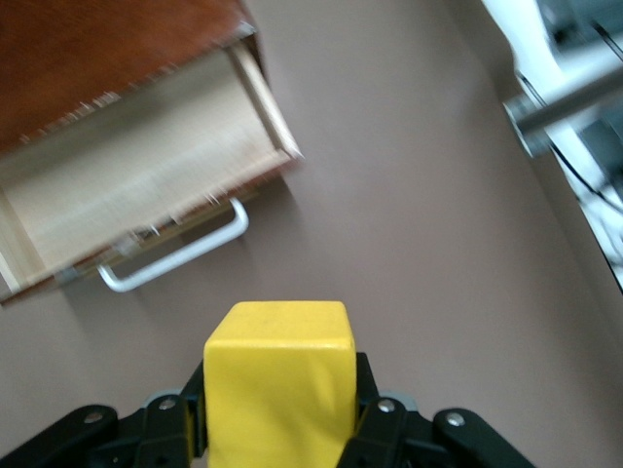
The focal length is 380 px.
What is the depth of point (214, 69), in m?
0.42
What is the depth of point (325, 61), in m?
0.56
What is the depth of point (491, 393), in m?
0.57
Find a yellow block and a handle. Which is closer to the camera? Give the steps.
Yellow block: pixel (279, 366), depth ≈ 12.0 cm
Handle: pixel (235, 229), depth ≈ 39.8 cm
Depths: 12.0 < 39.8
Closer: yellow block
